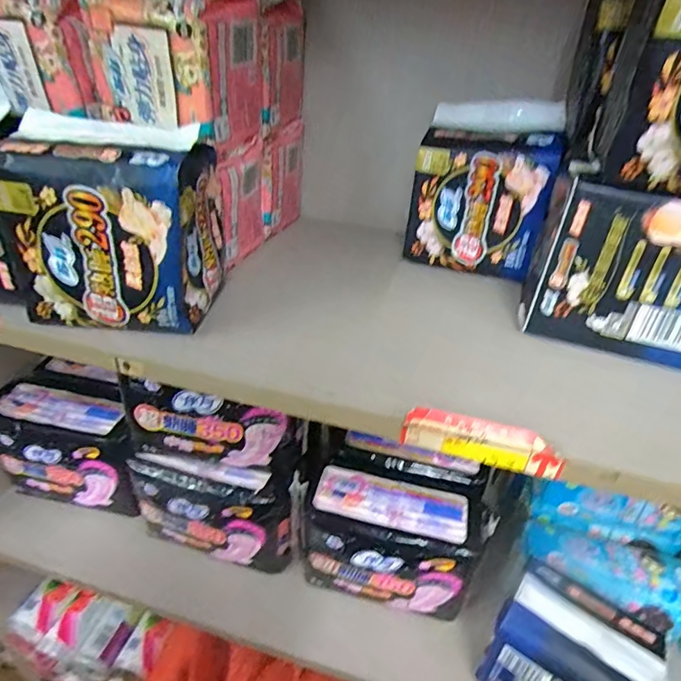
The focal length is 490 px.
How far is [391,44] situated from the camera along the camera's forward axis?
464 mm

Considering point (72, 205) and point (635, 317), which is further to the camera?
point (635, 317)

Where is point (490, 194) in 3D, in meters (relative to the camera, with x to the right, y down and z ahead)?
(0.124, -0.120, 0.403)

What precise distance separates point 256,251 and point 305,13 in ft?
0.713

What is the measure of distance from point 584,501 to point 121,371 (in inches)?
17.13

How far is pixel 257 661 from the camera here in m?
0.595

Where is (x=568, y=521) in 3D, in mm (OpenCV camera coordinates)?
(239, 189, 511)

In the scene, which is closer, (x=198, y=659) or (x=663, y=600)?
(x=663, y=600)

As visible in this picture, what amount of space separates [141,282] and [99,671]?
22.48 inches

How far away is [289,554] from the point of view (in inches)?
20.71

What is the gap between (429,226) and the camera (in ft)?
1.410

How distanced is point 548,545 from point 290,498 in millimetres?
258

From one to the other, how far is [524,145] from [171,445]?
1.319 feet

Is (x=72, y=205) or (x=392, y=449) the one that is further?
(x=392, y=449)

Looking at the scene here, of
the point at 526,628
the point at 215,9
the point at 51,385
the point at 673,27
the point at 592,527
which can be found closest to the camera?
the point at 673,27

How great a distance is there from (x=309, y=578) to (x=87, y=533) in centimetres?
26.3

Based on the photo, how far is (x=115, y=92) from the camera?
34.1cm

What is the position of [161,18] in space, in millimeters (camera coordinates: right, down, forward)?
(-112, -202, 307)

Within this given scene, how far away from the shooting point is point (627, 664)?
365mm

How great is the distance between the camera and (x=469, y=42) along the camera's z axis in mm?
473

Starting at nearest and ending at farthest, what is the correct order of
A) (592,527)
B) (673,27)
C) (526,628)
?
1. (673,27)
2. (526,628)
3. (592,527)

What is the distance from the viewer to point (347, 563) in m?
0.462

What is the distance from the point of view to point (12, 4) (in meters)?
0.315
